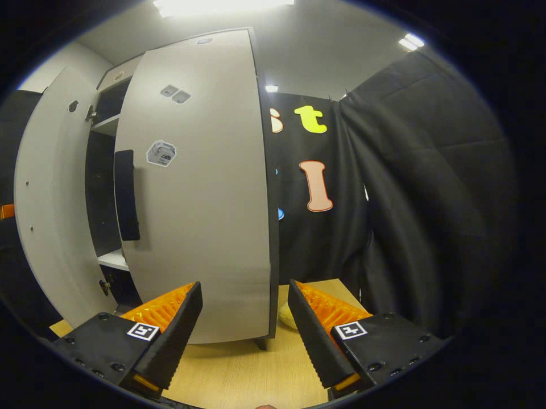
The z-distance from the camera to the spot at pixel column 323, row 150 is 964 mm.
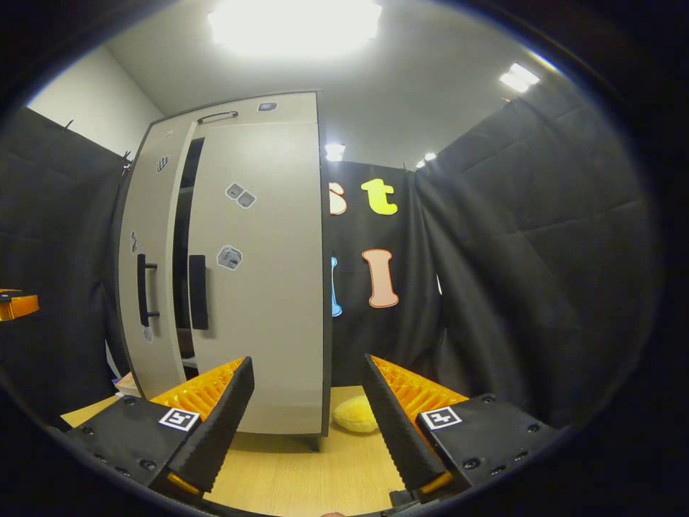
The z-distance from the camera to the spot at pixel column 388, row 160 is 1367 mm.
